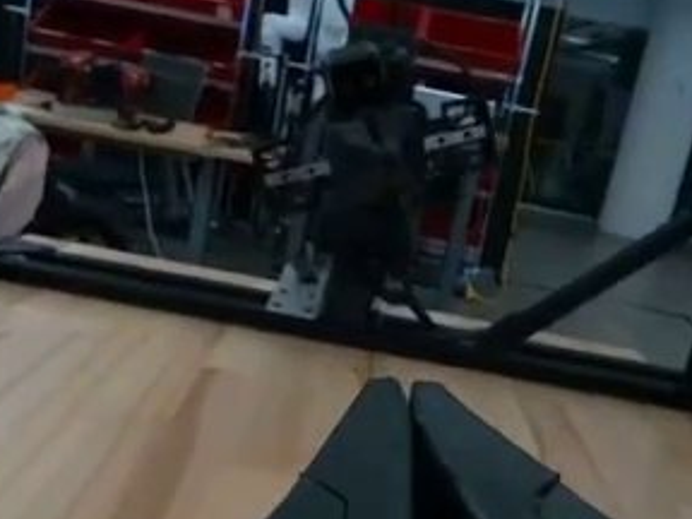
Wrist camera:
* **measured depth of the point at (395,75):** 61 centimetres.
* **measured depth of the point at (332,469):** 8 centimetres.
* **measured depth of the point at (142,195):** 329 centimetres.
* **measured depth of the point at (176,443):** 51 centimetres.
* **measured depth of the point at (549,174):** 494 centimetres.
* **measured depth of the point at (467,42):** 405 centimetres.
